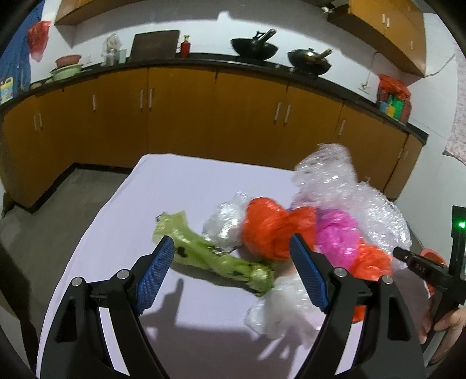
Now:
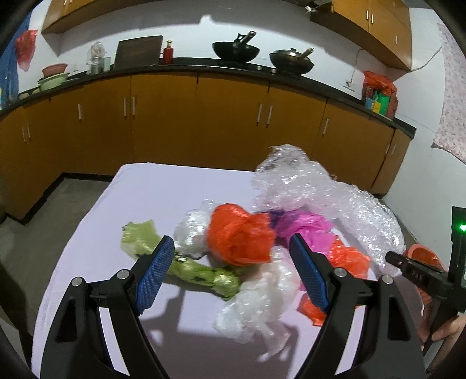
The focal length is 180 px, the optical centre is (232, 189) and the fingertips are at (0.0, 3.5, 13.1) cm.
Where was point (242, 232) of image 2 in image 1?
[289, 224]
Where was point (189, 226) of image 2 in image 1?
[223, 219]
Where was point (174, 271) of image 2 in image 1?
[211, 265]
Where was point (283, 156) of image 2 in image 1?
[327, 155]
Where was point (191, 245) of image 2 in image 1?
[226, 238]
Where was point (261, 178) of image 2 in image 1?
[304, 175]
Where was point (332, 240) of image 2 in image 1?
[357, 238]
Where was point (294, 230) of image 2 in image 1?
[324, 227]
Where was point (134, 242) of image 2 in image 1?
[170, 234]
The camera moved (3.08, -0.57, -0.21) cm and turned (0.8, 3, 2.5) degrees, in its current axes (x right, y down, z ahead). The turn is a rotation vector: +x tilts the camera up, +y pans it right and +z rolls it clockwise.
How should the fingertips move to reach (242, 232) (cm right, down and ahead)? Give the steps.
Same point in image 1: (289, 224)
Lens distortion: too large to triangulate
Depth by eye ≈ 13.7 cm
Right of the camera = (x - centre x) · depth / focal length = (242 - 232) · 13.7 / 180 = 0.8 cm
Down from the camera = (y - centre y) · depth / focal length = (232 - 189) · 13.7 / 180 = 3.3 cm
Offset = (right, down, depth) - fingertips = (0.8, 3.3, 13.7) - (0.0, 3.5, 13.1) = (0.8, -0.2, 0.6) cm
Between the fingers? maybe
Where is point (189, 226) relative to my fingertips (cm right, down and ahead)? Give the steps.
Same point in image 1: (223, 219)
Lens distortion: too large to triangulate
Depth by eye ≈ 20.3 cm
Right of the camera ≈ -5.1 cm
Down from the camera ≈ 4.3 cm
Offset = (right, down, depth) - fingertips = (-5.1, 4.3, 20.3) - (0.0, 3.5, 13.1) = (-5.1, 0.8, 7.2) cm
Between the fingers? no
